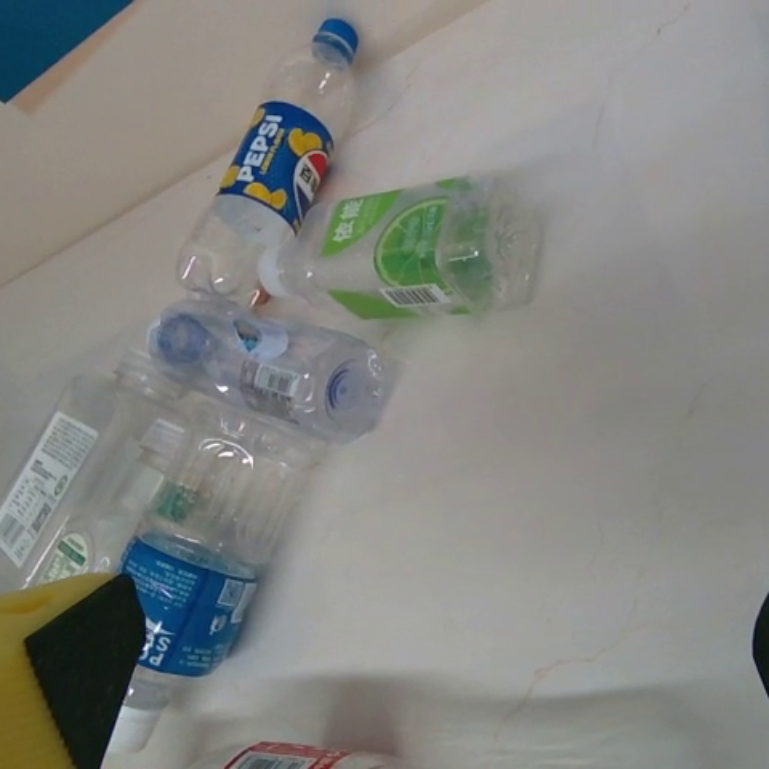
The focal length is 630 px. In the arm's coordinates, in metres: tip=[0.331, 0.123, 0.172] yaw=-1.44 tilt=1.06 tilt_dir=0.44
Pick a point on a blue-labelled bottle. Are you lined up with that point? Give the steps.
Blue-labelled bottle: at (305, 375)
Spot straight below the gripper: (671, 683)
Offset right in the picture ≈ -0.136 m
Offset up in the picture ≈ 0.133 m
Picture right, in the arm's axes = (cos(yaw), sin(yaw)) = (cos(-1.44), sin(-1.44)) = (0.130, -0.991)
Picture up, in the arm's axes = (-sin(yaw), cos(yaw)) = (0.991, 0.130)
Move = offset right · picture right + offset up · picture up = -0.136 · (0.130, -0.991) + 0.133 · (0.991, 0.130) = (0.114, 0.152) m
Goal = tip + move = (0.331, 0.123) + (0.114, 0.152) = (0.445, 0.275) m
Length of the move = √(0.114² + 0.152²) = 0.190 m
Lined up (within 0.02 m)? 0.190 ≥ 0.02, so no
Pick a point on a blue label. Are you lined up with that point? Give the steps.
Blue label: at (279, 164)
Spot straight below the gripper: (671, 683)
Offset right in the picture ≈ -0.180 m
Offset up in the picture ≈ 0.302 m
Picture right, in the arm's axes = (cos(yaw), sin(yaw)) = (cos(-1.44), sin(-1.44)) = (0.130, -0.991)
Picture up, in the arm's axes = (-sin(yaw), cos(yaw)) = (0.991, 0.130)
Move = offset right · picture right + offset up · picture up = -0.180 · (0.130, -0.991) + 0.302 · (0.991, 0.130) = (0.276, 0.218) m
Goal = tip + move = (0.331, 0.123) + (0.276, 0.218) = (0.607, 0.341) m
Length of the move = √(0.276² + 0.218²) = 0.352 m
Lined up (within 0.02 m)? 0.352 ≥ 0.02, so no
